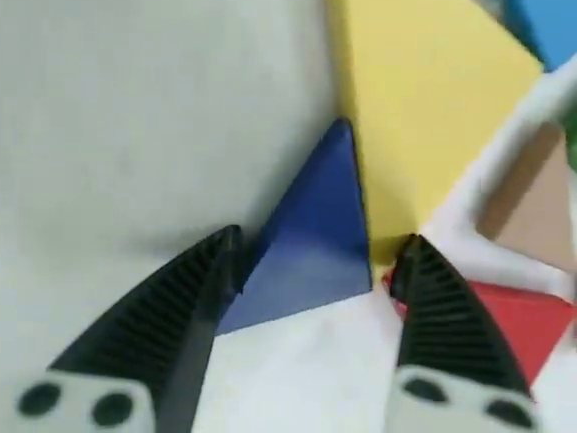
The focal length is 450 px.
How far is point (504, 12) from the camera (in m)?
0.105
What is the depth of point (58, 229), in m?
0.107
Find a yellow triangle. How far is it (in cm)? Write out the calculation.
Position in the image: (433, 75)
Endpoints: (349, 116), (527, 90)
Apparent size = √((527 − 349)² + (116 − 90)²) = 180 px
Actual size ≈ 4.4 cm
Depth = focal length × actual size ÷ apparent size = 450 × 4.4 ÷ 180 = 11.0 cm
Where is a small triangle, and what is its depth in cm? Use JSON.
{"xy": [309, 265], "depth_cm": 11.8}
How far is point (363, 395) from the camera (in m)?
0.141
